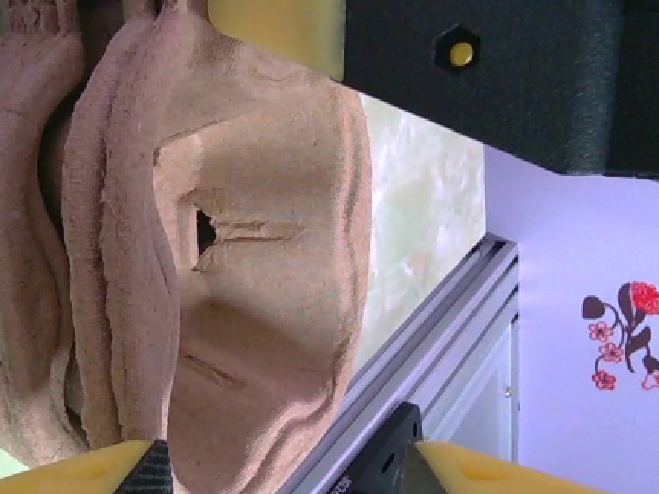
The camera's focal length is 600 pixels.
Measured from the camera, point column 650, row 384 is 54.0 centimetres away.
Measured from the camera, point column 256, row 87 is 12.8 centimetres away.
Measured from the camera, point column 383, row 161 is 32.8 centimetres away.
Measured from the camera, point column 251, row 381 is 16.0 centimetres away.
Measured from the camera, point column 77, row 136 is 9.0 centimetres away.
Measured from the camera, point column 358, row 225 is 16.9 centimetres away.
